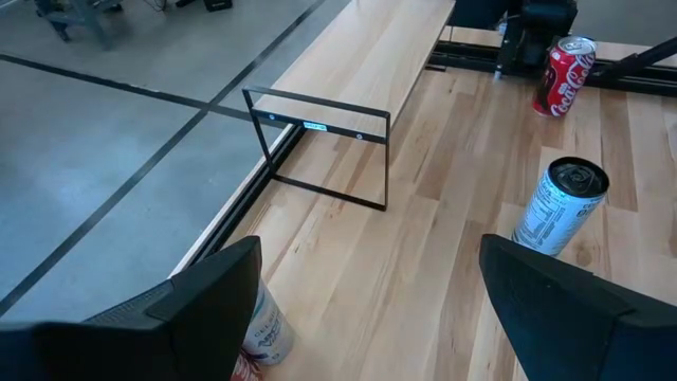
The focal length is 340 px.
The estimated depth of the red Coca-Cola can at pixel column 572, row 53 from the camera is 53.4 centimetres.
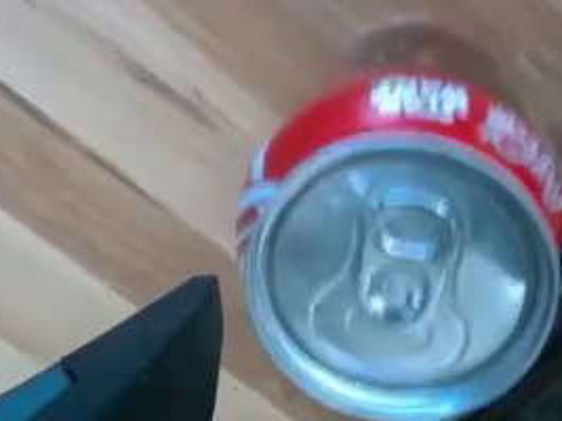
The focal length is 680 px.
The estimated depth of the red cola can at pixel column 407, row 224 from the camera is 11.3 centimetres.
